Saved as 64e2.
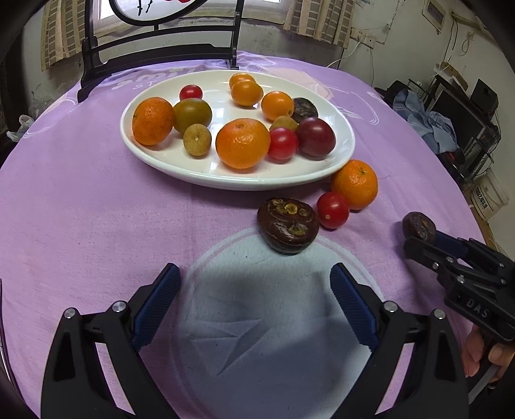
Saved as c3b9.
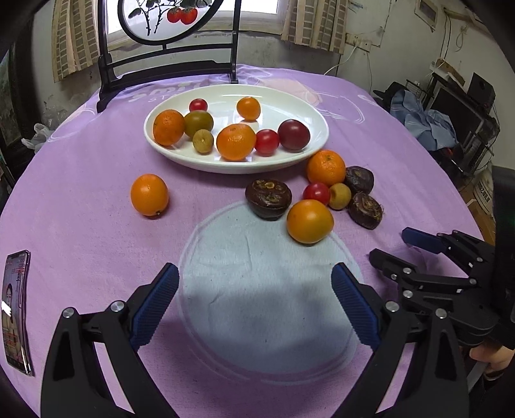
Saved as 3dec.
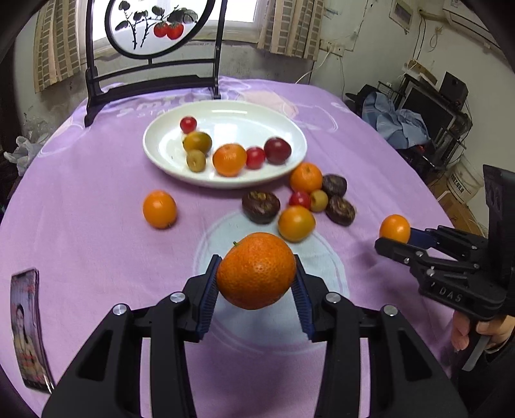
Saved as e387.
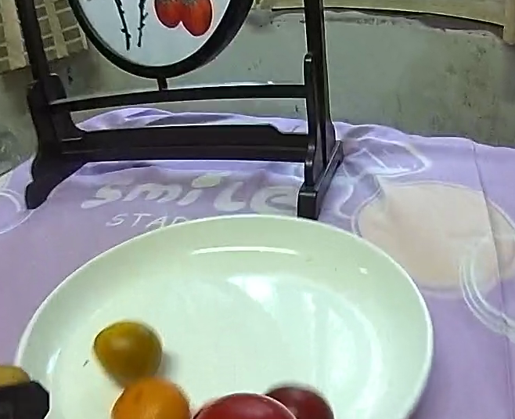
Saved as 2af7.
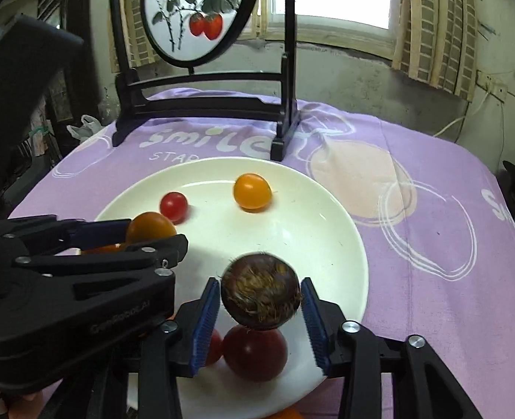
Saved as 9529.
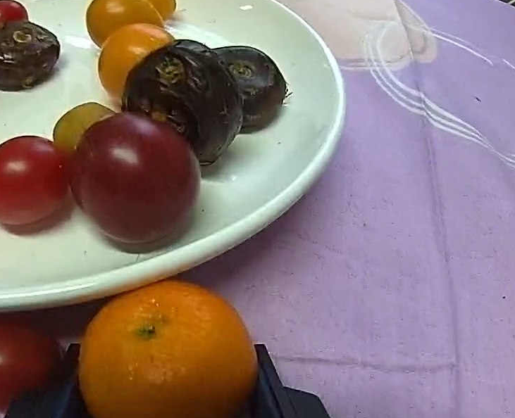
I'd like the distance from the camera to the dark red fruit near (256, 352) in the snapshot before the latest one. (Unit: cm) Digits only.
10.6
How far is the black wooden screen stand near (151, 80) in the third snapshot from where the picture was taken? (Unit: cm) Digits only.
37.5
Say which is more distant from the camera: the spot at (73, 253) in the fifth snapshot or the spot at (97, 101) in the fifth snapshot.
spot at (97, 101) in the fifth snapshot
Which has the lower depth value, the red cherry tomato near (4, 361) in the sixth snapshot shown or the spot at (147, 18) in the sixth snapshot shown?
red cherry tomato near (4, 361) in the sixth snapshot shown
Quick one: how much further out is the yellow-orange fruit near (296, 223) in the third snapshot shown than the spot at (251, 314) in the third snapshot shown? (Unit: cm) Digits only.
3.8
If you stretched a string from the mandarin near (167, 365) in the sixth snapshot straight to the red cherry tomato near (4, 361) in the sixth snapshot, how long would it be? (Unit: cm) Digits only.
4.3
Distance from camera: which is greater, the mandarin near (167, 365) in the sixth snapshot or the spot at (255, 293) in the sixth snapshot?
spot at (255, 293) in the sixth snapshot
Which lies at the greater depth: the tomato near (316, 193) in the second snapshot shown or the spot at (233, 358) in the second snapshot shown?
tomato near (316, 193) in the second snapshot shown
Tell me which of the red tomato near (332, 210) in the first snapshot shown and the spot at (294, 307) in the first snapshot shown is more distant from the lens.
red tomato near (332, 210) in the first snapshot shown
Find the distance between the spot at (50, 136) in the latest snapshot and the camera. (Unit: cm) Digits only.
16.5
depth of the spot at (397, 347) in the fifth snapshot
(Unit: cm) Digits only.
6.0
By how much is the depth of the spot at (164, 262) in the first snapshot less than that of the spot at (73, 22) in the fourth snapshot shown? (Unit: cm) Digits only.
99.0
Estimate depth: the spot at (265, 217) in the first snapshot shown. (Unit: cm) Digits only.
12.7
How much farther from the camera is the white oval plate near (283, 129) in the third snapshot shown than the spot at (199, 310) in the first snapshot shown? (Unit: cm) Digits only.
23.3
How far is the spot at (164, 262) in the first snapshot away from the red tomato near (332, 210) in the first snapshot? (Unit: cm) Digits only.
12.2
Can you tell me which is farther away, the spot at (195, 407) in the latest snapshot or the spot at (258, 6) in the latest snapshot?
spot at (258, 6) in the latest snapshot
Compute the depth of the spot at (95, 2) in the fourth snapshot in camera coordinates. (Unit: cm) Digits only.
52.4
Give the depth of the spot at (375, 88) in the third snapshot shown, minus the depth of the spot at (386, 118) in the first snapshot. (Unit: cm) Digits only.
58.9
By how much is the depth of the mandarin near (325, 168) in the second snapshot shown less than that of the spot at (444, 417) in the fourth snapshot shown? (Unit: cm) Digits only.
4.6
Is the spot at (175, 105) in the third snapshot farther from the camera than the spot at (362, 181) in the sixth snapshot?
yes
